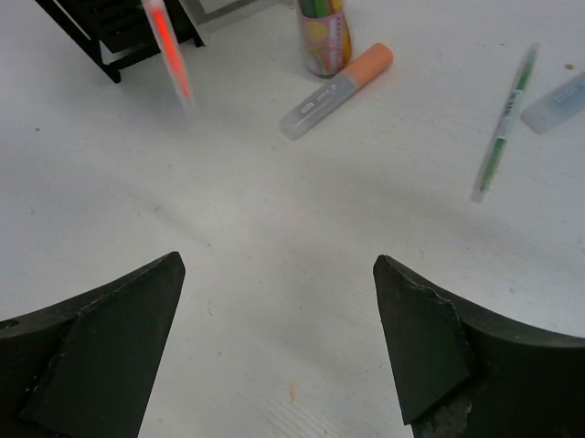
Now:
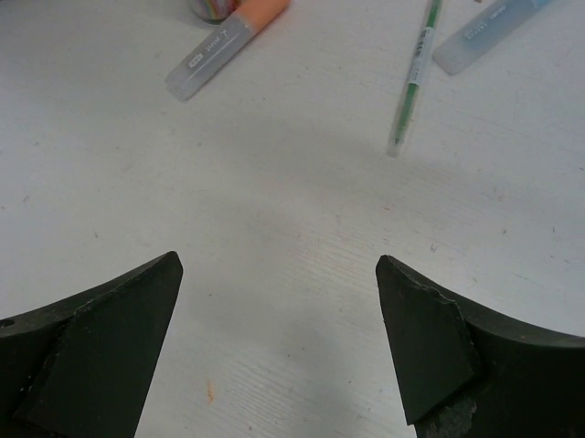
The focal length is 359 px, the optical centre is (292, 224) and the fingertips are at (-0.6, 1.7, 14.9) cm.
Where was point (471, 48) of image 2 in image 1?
[560, 111]
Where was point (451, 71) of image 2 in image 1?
[538, 130]
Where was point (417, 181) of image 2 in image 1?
[499, 226]
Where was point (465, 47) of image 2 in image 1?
[554, 110]
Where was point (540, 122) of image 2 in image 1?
out of view
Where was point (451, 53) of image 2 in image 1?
[539, 114]
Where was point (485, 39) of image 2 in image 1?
[575, 103]
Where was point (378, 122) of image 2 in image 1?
[465, 170]
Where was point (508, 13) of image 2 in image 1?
out of view
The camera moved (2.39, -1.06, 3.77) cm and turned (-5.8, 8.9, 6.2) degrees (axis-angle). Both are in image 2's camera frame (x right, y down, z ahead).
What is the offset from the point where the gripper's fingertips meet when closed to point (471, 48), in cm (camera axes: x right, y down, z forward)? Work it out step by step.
Match in image 1: (560, 111)
Lens distortion: small
Without the rotation = (560, 111) rotated by (5.8, -8.9, -6.2) degrees = (476, 58)
Parallax in y = 58 - 48 = 10 px
Pixels from centre = 58 - 224 = -166 px
Depth = (focal length * move down - pixels from centre * move ahead) / parallax = (359 * (-1.06) - (-166) * 3.77) / 10 = (-380.54 - (-625.82)) / 10 = 245.28 / 10 = 24.5 cm
Right of the camera: about 12.3 cm
Down from the camera: about -12.2 cm
Offset = (right, down, depth) - fingertips = (12.3, -12.2, 24.5) - (-0.6, 1.7, 14.9) = (12.9, -13.9, 9.6) cm
Would the fingertips close on that exact spot? no
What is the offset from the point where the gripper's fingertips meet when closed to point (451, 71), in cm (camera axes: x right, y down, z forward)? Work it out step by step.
Match in image 1: (538, 130)
Lens distortion: small
Without the rotation = (538, 130) rotated by (5.8, -8.9, -6.2) degrees = (458, 78)
Parallax in x = 458 - 451 = 7 px, too small to triangulate
Depth by eye: about 25.7 cm
Right of the camera: about 11.5 cm
Down from the camera: about -11.1 cm
Offset = (right, down, depth) - fingertips = (11.5, -11.1, 25.7) - (-0.6, 1.7, 14.9) = (12.1, -12.8, 10.8) cm
Would the fingertips close on that exact spot? no
